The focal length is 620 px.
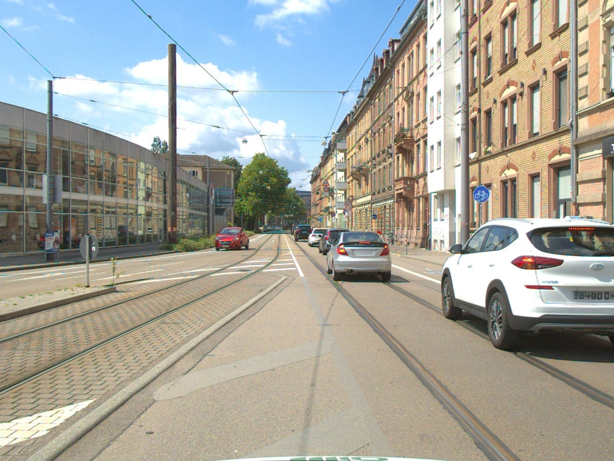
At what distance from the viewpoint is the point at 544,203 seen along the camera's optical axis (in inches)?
891

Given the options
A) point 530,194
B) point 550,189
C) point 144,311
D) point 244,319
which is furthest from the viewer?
point 530,194

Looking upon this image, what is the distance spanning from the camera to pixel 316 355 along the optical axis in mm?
7601

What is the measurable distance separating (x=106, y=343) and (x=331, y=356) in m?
3.13

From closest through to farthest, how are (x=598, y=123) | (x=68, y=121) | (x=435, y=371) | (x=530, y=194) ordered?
(x=435, y=371) → (x=598, y=123) → (x=530, y=194) → (x=68, y=121)

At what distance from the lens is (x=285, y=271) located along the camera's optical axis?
21.7 m

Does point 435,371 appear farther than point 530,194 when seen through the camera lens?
No

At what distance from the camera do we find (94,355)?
7.52 meters

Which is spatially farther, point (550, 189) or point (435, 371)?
point (550, 189)

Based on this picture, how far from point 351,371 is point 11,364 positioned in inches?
150

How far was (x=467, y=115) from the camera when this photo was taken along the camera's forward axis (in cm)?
2985

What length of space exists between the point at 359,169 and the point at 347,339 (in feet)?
198

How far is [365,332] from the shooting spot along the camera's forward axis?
9267 millimetres

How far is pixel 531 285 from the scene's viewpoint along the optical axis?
726 cm

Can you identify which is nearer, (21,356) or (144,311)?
(21,356)

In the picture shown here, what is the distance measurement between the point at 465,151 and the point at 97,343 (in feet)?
79.9

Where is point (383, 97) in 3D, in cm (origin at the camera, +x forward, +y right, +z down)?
(5842, 728, -1198)

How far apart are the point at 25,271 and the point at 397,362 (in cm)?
2083

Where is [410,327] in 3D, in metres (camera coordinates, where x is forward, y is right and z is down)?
(9.73, 1.63, 1.44)

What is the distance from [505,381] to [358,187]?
72093mm

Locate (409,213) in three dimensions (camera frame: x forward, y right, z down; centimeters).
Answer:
(4752, 787, -126)

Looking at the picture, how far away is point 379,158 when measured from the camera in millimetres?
60713

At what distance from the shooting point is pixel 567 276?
279 inches
